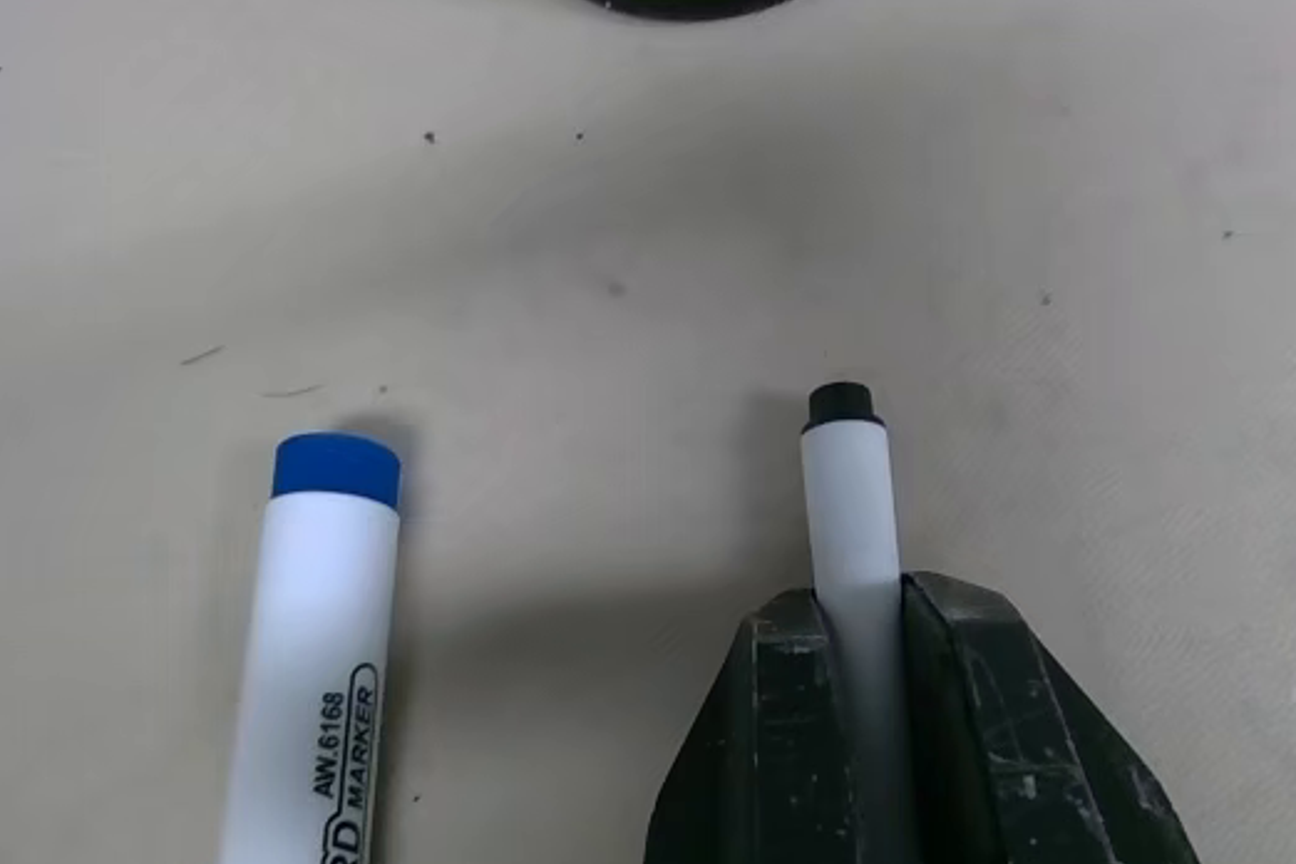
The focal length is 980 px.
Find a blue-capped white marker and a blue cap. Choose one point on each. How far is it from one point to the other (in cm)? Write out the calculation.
Blue-capped white marker: pixel (306, 728), depth ≈ 10.0 cm
Blue cap: pixel (336, 468), depth ≈ 10.8 cm
Gap across the image ≈ 2.7 cm
Depth gap = 10.8 − 10.0 = 0.8 cm
Total distance = √(gap across the image² + depth gap²) = √(2.7² + 0.8²) = 2.8 cm
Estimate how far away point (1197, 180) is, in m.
0.125
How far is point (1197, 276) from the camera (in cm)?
12.0
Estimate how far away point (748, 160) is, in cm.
13.0
